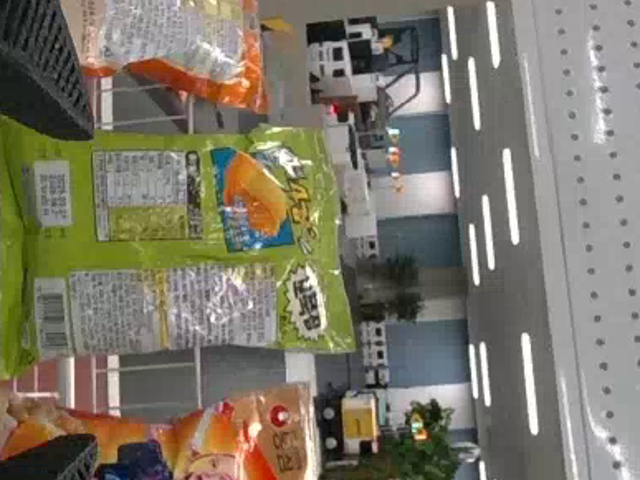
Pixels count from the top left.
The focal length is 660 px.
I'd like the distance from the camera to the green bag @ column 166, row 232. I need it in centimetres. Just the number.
41.0
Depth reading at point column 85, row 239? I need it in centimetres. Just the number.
39.7
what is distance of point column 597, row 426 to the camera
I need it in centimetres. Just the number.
40.6
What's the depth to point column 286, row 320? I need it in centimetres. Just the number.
44.0
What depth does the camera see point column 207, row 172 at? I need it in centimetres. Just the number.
42.5
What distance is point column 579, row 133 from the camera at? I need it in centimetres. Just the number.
44.9
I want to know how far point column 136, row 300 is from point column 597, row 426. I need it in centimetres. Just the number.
30.3
